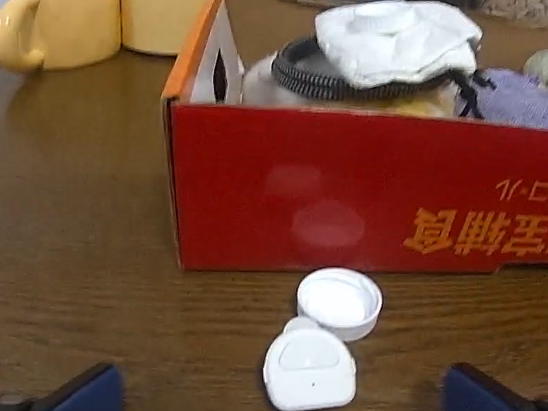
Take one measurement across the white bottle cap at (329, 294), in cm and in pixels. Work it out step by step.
Physical size ≈ 3.0 cm
Opposite edges: (303, 279), (376, 321)
Size in pixels = √((376 − 303)² + (321 − 279)²) = 84 px
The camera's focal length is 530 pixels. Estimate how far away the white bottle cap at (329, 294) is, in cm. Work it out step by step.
Depth = focal length × physical size / size in pixels = 530 × 3.0 / 84 = 18.9 cm
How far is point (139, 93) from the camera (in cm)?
35.4
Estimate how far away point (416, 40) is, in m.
0.22
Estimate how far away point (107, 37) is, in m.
0.41
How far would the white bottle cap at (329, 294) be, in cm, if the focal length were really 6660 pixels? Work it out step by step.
Depth = focal length × physical size / size in pixels = 6660 × 3.0 / 84 = 237.9 cm
